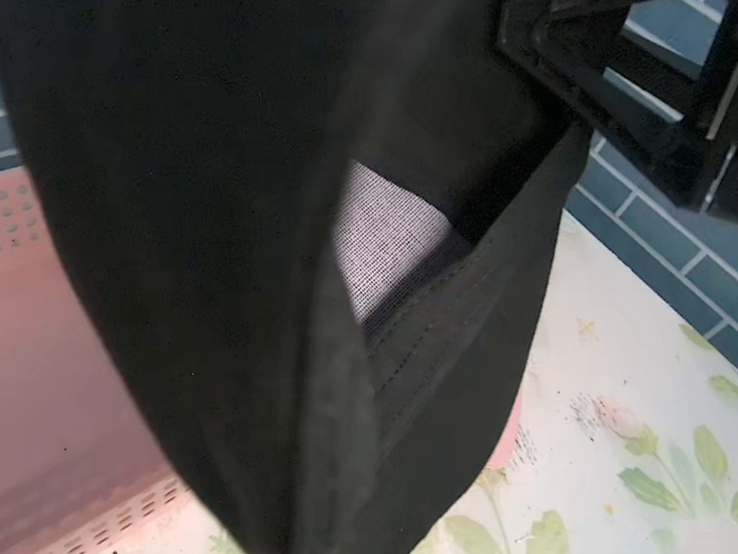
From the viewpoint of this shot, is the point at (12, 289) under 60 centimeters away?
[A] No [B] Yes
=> B
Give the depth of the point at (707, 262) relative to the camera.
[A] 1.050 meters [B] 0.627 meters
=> B
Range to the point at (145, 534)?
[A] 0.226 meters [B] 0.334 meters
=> B
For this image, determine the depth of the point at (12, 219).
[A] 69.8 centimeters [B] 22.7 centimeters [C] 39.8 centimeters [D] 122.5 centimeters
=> C
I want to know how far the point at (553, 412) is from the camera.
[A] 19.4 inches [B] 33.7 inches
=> A
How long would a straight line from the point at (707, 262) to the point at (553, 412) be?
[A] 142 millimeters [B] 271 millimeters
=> B
